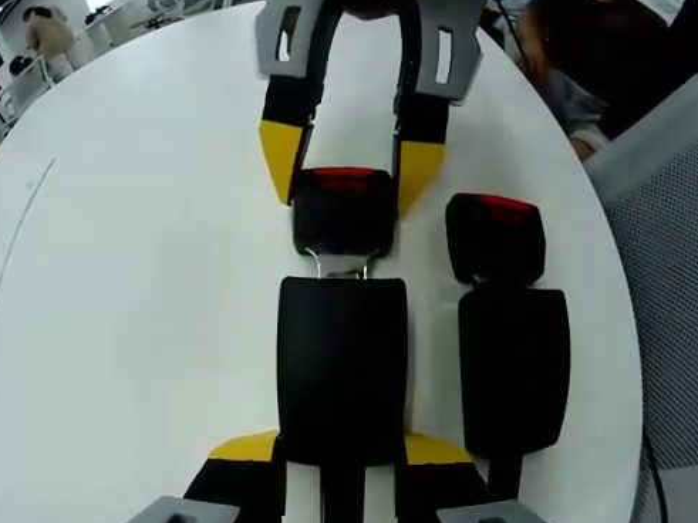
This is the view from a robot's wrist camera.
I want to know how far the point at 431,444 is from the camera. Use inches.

roughly 3.4 in

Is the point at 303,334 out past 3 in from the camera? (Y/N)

Y

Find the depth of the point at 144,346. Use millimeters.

roughly 134 mm

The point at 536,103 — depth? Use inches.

roughly 9.7 in

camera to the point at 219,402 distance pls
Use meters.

roughly 0.125 m

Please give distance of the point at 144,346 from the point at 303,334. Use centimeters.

roughly 10.1 cm

